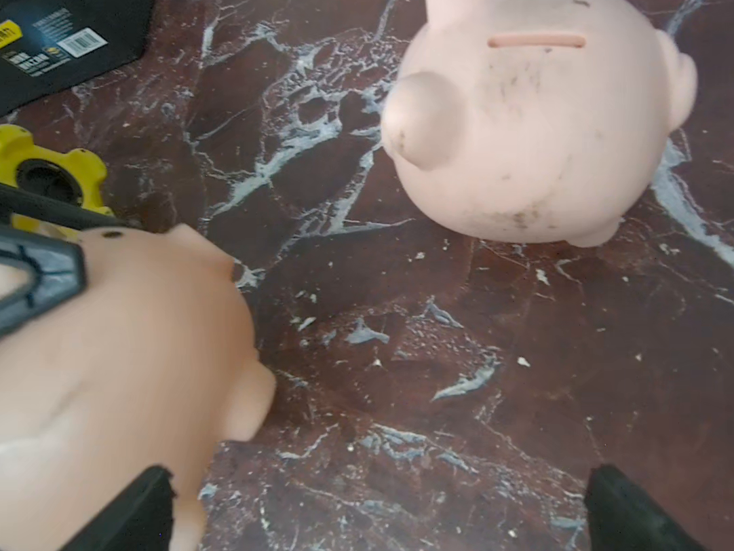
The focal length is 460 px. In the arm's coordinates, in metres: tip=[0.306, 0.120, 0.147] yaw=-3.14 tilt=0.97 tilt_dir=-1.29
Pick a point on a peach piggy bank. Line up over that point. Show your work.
Peach piggy bank: pixel (131, 379)
Where the gripper would land: (488, 477)
Error right in the picture ≈ -0.090 m
Error up in the picture ≈ 0.026 m
Picture right, in the arm's axes = (cos(yaw), sin(yaw)) = (cos(-3.14), sin(-3.14)) = (-1.000, -0.002)
Picture up, in the arm's axes = (-sin(yaw), cos(yaw)) = (0.002, -1.000)
Move = error right · picture right + error up · picture up = -0.090 · (-1.000, -0.002) + 0.026 · (0.002, -1.000) = (0.090, -0.026) m
Target = tip + move = (0.306, 0.120) + (0.090, -0.026) = (0.396, 0.094) m
Length of the move = √(0.090² + (-0.026)²) = 0.094 m
Lined up to begin with (within 0.02 m)? 0.094 ≥ 0.02, so no
